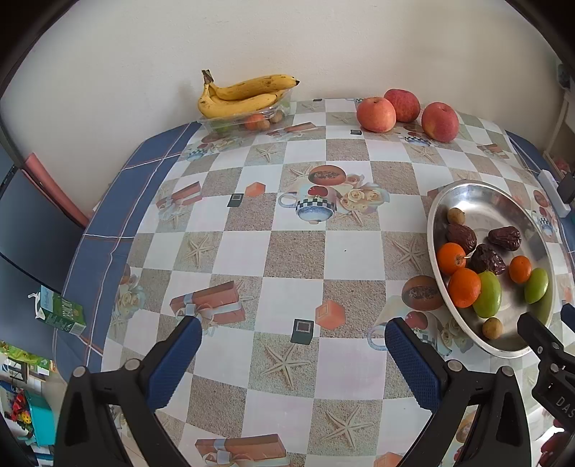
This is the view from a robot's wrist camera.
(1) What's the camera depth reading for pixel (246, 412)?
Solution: ~17.5 cm
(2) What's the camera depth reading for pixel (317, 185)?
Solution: ~29.4 cm
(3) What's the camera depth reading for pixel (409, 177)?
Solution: ~27.3 cm
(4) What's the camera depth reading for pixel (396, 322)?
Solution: ~9.8 cm
